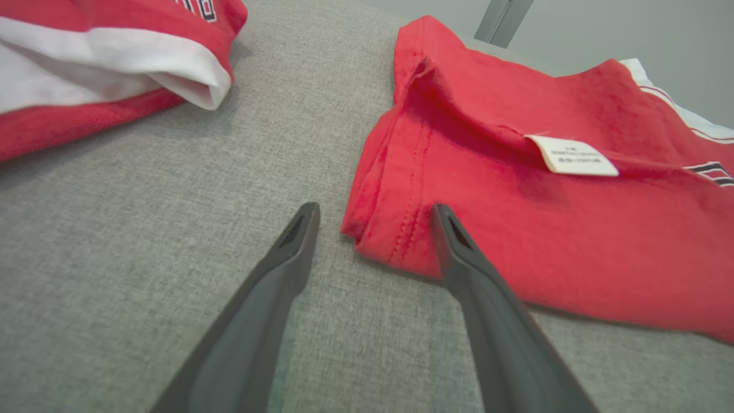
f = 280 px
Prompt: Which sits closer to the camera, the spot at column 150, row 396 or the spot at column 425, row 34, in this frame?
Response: The spot at column 150, row 396.

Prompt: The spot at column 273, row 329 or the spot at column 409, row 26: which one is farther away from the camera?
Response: The spot at column 409, row 26.

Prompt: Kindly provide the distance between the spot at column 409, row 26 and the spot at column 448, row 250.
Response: 19.9cm.

